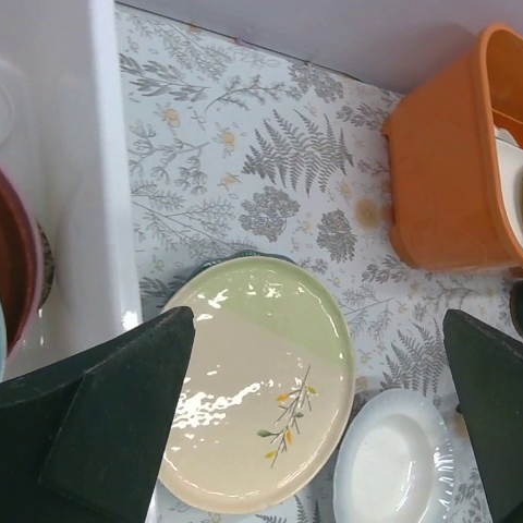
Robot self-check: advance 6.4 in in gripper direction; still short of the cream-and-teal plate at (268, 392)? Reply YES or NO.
NO.

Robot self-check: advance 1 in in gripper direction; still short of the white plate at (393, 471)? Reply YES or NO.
YES.

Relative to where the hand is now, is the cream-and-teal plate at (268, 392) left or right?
Left.

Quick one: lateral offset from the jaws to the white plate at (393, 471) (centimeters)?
8.6 cm right.

